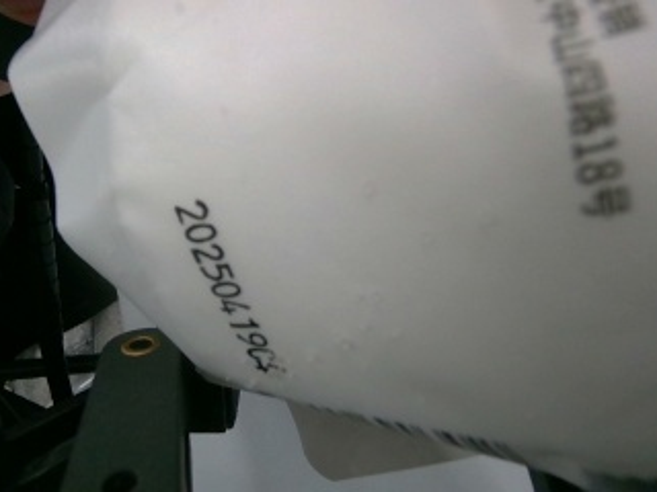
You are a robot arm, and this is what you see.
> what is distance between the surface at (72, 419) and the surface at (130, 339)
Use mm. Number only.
18
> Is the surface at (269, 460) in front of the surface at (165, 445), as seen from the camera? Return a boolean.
False
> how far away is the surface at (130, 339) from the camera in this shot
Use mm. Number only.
87
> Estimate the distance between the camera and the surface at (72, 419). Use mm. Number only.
74
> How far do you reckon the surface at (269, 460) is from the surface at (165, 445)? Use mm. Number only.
107
